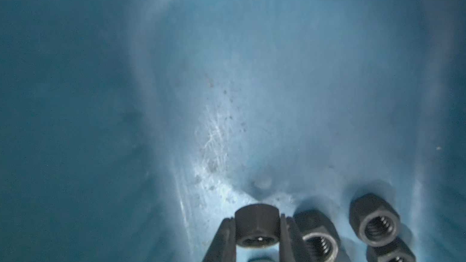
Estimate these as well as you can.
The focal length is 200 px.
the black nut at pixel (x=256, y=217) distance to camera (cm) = 8.7
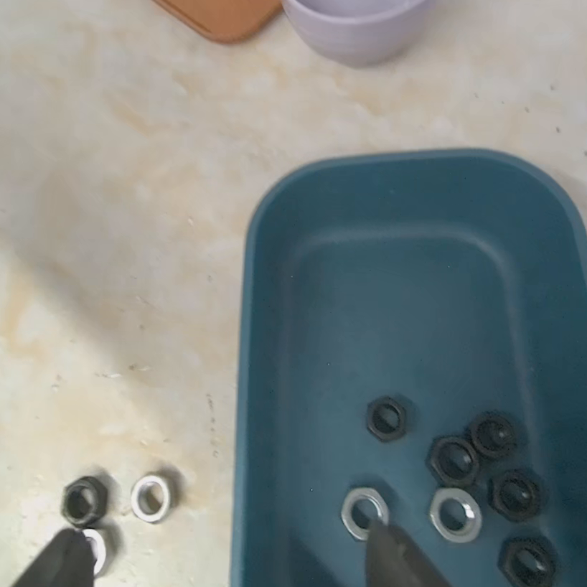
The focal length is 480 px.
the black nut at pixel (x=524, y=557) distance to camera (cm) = 23.2
